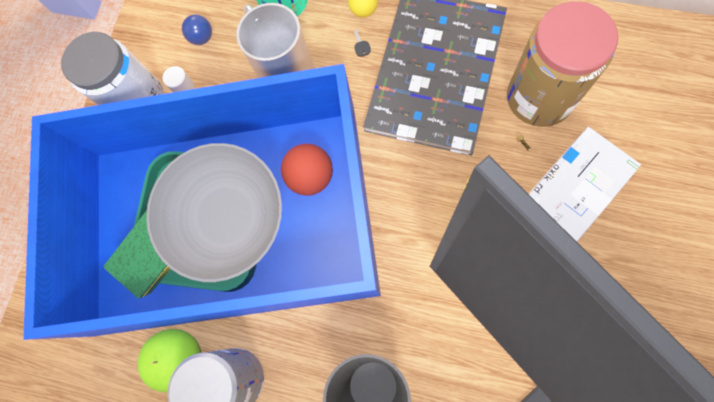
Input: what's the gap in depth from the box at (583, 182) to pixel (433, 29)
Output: Roughly 13.7 cm.
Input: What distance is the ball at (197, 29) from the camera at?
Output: It's roughly 69.2 cm from the lens.
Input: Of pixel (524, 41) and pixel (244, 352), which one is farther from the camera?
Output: The more distant is pixel (524, 41).
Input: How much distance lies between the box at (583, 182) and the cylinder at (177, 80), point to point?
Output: Around 54.0 cm.
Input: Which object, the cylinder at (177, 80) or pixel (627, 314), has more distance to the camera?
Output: The cylinder at (177, 80) is more distant.
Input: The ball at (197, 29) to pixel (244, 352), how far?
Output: Around 44.5 cm, point to point.
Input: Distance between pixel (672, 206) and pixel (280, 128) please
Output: Estimated: 51.5 cm.
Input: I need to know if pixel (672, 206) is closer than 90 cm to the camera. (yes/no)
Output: yes
